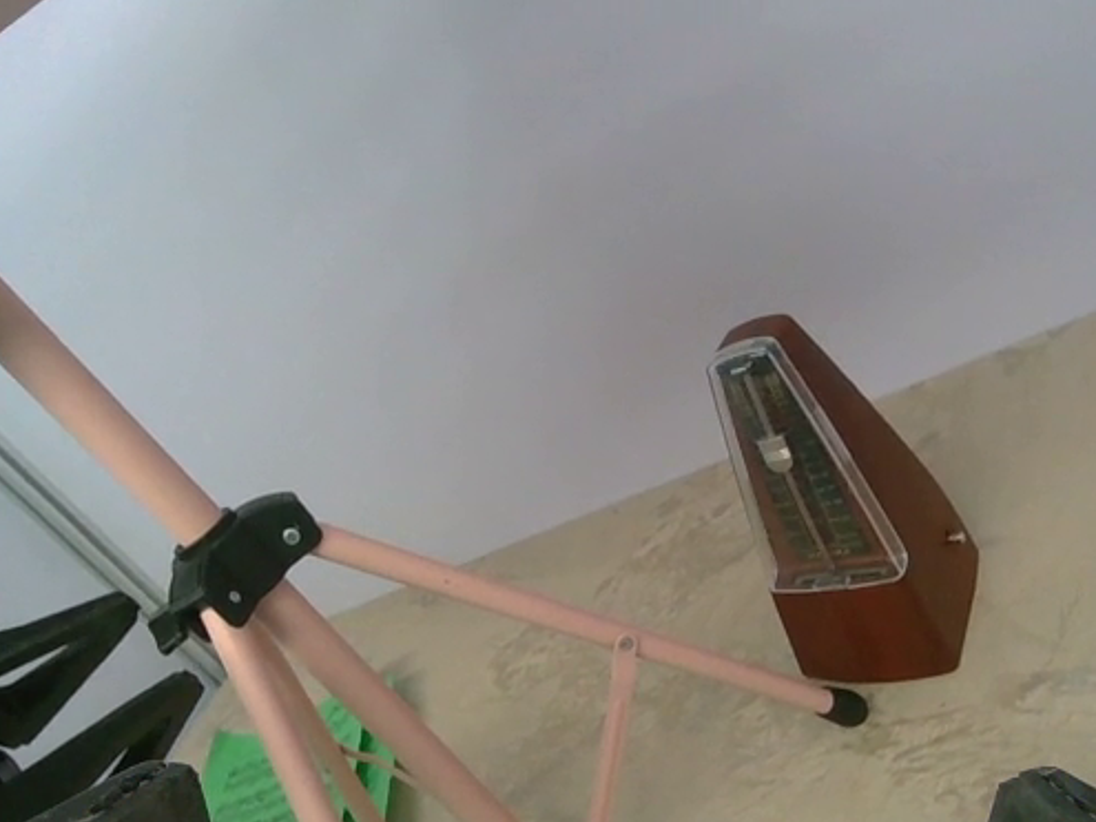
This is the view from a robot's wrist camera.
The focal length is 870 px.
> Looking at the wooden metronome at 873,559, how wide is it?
Just about 0.101m.
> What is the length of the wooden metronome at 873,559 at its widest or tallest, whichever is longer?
0.195m or so.
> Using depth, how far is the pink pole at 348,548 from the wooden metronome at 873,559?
Looks like 0.263m.
